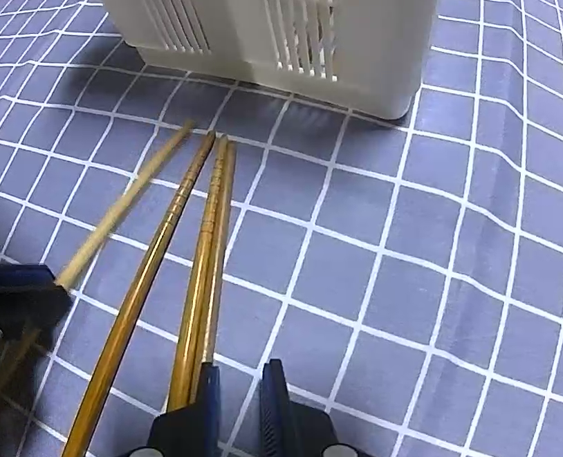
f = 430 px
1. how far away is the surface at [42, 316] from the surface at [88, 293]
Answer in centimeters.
approximately 2.2cm
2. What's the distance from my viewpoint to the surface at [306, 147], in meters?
approximately 0.168m
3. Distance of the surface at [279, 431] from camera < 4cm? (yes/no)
no
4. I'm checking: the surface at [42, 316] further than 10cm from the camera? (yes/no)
yes
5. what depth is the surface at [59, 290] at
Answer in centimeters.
approximately 14.3cm
